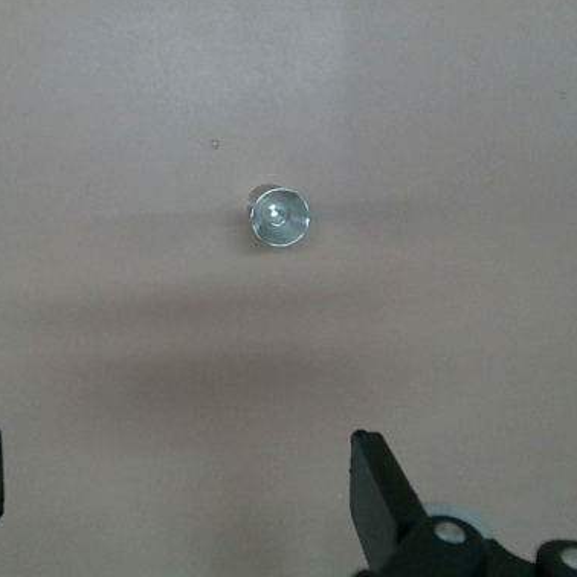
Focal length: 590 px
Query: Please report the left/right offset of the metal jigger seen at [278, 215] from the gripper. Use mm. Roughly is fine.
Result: Right: 61 mm
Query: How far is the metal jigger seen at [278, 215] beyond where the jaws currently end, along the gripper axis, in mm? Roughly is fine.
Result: 340 mm
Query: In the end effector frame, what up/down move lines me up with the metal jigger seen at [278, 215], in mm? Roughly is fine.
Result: Up: 34 mm
